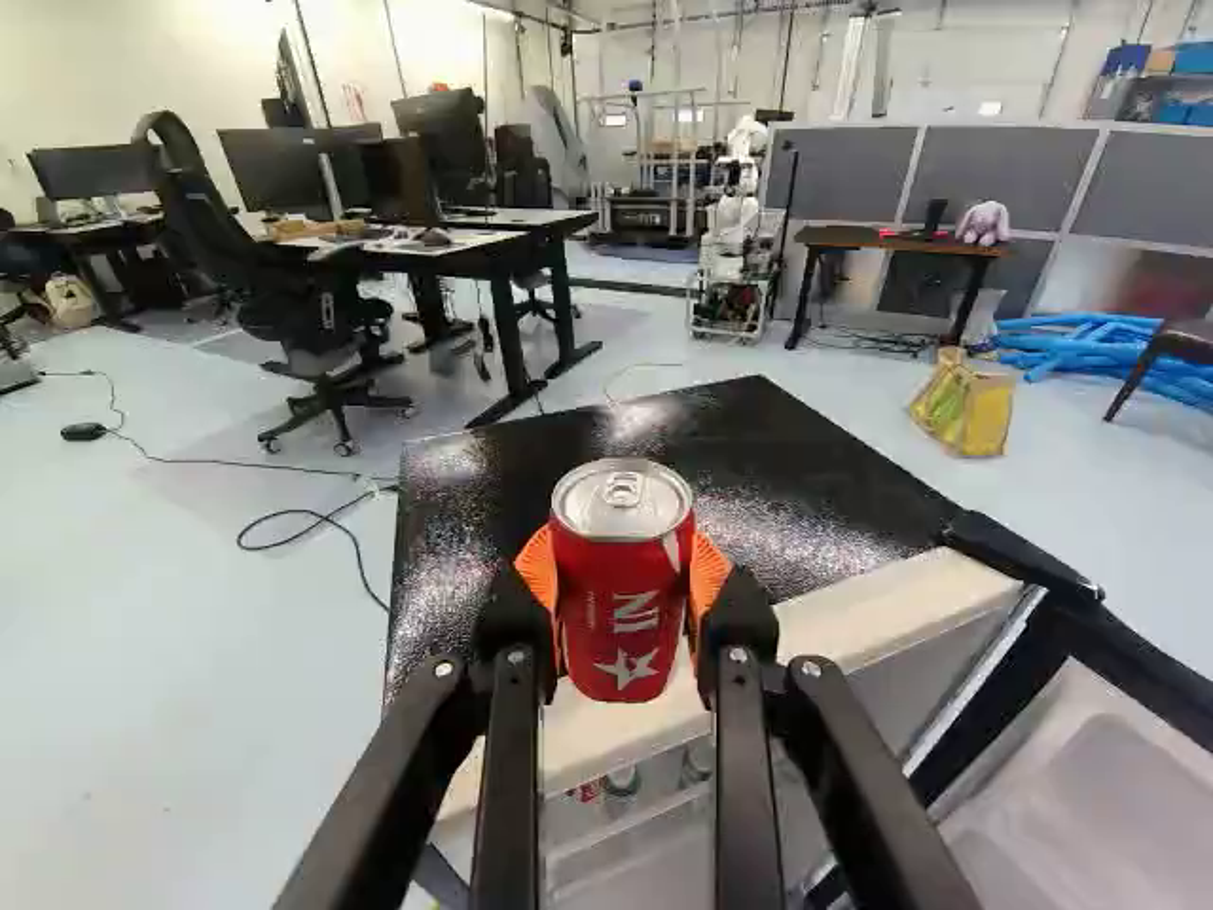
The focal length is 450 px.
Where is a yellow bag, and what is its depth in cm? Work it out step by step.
Pixel: (965, 402)
Edge pixels: (925, 385), (1008, 425)
Apparent span = √((1008 - 925)² + (425 - 385)²) = 92 px
Actual span ≈ 38.1 cm
Depth = focal length · actual span / apparent span = 450 · 38.1 / 92 = 186.4 cm
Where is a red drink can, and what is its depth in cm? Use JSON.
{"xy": [624, 617], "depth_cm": 17.5}
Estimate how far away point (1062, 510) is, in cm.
159.0
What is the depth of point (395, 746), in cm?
10.2
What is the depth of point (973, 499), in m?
1.652
